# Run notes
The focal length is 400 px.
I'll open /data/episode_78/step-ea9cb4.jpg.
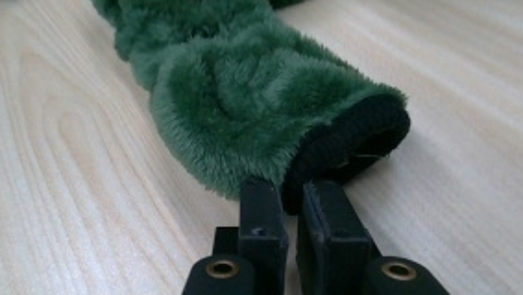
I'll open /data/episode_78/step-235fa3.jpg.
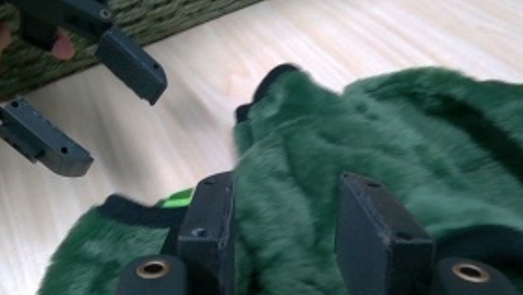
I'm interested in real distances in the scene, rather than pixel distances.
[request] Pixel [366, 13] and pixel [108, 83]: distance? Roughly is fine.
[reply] about 0.21 m
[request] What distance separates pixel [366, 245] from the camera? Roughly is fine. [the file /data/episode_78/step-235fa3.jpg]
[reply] about 0.08 m
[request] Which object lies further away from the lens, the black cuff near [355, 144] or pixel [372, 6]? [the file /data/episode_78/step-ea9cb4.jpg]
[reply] pixel [372, 6]
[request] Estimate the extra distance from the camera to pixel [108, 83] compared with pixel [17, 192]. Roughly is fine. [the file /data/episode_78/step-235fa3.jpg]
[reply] about 0.06 m
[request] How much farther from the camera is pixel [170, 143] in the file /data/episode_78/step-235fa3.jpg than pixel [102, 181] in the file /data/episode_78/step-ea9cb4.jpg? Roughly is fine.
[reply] 0.11 m
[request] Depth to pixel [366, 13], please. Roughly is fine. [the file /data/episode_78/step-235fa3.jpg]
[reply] about 0.33 m
